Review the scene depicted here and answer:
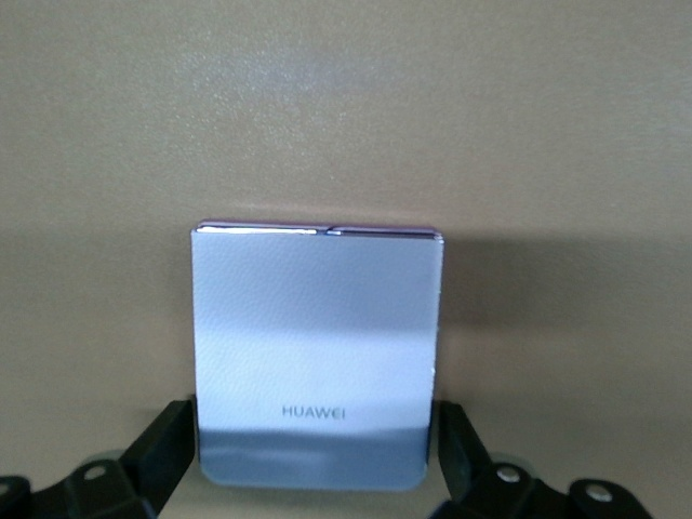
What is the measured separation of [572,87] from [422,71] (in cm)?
4.6

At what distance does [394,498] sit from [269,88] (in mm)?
151

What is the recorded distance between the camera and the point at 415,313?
0.419 feet

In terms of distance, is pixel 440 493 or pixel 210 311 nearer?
pixel 210 311

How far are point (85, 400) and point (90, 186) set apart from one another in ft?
0.260

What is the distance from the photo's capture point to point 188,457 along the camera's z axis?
0.475 feet

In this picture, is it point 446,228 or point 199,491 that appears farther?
point 199,491

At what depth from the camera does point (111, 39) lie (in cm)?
13.2

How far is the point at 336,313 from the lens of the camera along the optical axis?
12.9 centimetres

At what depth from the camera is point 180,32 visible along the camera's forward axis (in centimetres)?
13.1

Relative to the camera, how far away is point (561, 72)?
127 mm

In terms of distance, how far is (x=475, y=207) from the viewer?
0.135 meters

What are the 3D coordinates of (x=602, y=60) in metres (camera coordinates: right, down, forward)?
(0.077, -0.061, 0.126)

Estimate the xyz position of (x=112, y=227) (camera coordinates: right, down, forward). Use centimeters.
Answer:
(-8.1, -1.2, 14.3)

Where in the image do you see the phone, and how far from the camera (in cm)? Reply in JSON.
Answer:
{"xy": [316, 358], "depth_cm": 13.1}

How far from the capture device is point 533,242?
0.447ft

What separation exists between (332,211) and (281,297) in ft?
0.108
